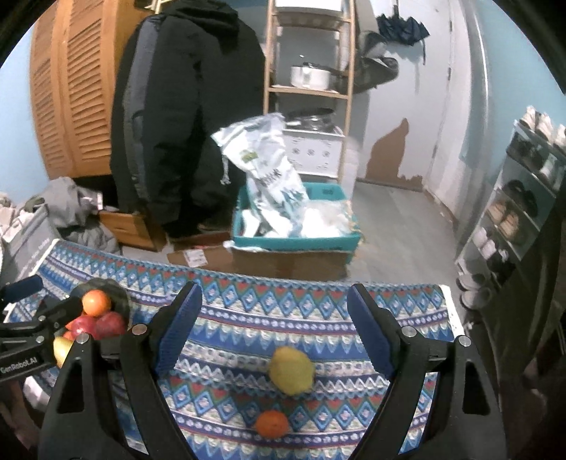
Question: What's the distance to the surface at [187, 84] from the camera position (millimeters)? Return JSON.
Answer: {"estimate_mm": 472}

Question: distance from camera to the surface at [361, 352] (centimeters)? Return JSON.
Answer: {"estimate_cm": 32}

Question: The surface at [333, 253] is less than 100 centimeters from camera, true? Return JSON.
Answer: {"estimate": true}

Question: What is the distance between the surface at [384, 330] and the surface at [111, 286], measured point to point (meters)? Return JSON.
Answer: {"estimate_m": 0.50}

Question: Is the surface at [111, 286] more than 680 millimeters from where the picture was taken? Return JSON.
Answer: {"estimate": false}

